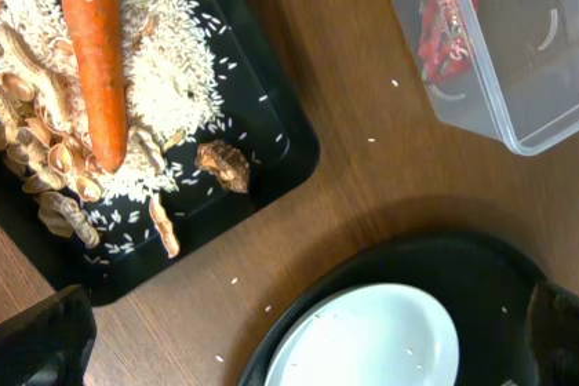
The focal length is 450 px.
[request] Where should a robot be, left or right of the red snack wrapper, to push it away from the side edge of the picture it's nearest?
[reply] right
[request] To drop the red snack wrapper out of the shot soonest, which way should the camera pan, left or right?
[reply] left
